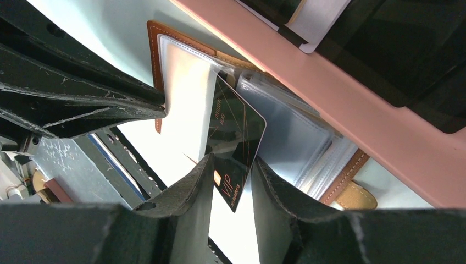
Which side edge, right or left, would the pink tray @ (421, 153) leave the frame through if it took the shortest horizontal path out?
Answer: right
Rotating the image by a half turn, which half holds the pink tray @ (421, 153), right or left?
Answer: left
